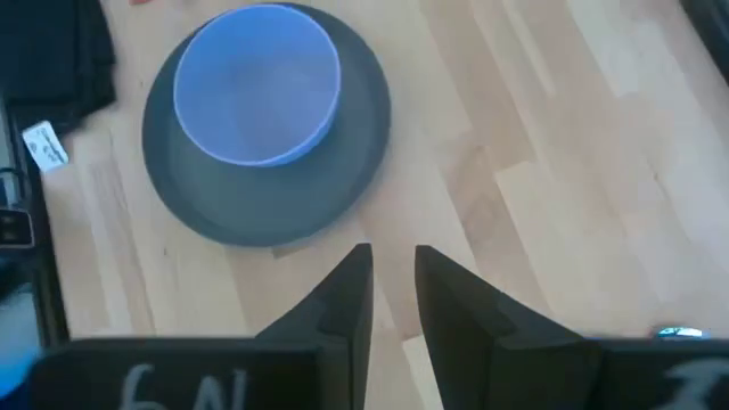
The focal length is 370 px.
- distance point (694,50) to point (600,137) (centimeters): 13
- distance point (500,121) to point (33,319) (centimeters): 53
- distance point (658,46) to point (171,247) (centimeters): 54
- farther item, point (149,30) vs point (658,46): point (149,30)
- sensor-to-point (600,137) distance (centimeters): 36
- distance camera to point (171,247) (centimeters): 39
